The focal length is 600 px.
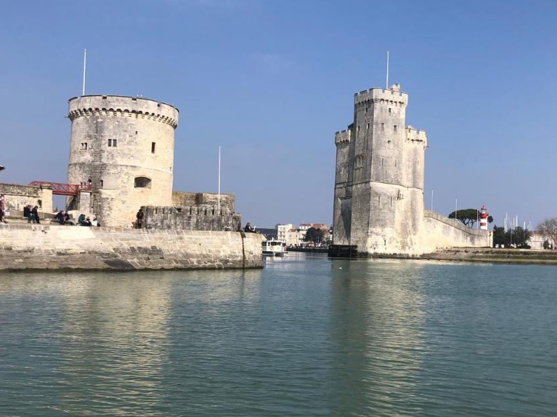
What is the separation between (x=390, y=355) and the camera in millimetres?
10591

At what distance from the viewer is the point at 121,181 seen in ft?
133

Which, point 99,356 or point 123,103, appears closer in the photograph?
point 99,356

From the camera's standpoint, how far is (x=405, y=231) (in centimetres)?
6952

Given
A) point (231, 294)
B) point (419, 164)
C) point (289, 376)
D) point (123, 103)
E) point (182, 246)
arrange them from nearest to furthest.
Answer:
point (289, 376)
point (231, 294)
point (182, 246)
point (123, 103)
point (419, 164)

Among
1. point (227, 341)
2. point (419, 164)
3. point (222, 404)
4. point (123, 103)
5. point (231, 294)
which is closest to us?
point (222, 404)

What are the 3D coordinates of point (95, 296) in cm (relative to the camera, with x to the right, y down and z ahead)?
(-543, 264, 1832)

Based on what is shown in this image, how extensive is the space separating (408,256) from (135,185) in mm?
37230

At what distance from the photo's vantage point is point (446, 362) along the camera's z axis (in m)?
10.0

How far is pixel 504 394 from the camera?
7.95 meters

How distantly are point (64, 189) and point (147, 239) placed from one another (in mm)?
12227

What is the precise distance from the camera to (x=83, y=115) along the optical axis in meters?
40.9

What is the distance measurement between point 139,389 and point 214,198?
33445mm

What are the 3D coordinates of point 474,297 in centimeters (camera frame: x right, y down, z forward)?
(739, 335, 2225)

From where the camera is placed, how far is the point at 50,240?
89.5ft

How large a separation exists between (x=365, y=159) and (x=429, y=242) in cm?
1385

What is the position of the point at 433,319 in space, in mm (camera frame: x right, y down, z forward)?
(4082, 2913, 15540)

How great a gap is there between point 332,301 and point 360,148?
5086 centimetres

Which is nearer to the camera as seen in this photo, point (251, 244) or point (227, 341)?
point (227, 341)

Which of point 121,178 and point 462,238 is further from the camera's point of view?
point 462,238

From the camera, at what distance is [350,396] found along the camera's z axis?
786cm

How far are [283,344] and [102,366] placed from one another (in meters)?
3.55

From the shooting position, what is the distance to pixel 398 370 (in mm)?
9337
